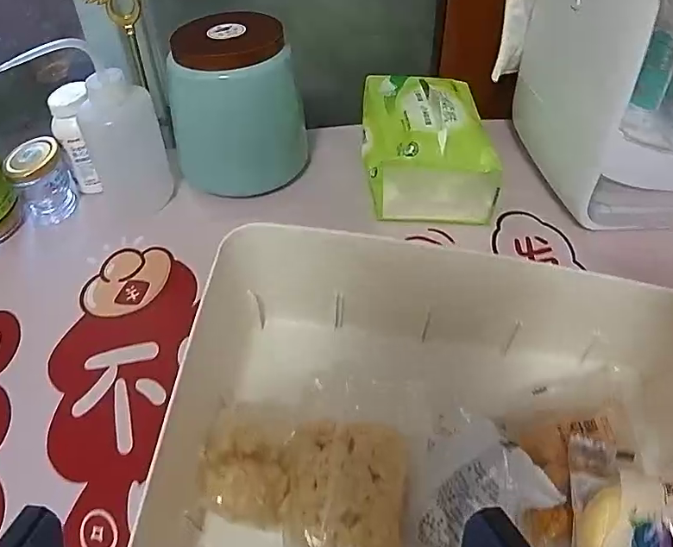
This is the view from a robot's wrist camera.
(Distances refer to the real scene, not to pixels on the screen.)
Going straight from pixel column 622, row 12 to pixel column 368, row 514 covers 35.8 cm.
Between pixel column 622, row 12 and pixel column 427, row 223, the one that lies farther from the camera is pixel column 427, row 223.
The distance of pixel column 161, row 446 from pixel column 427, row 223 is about 29.2 cm.
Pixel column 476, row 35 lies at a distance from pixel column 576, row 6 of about 14.8 cm.
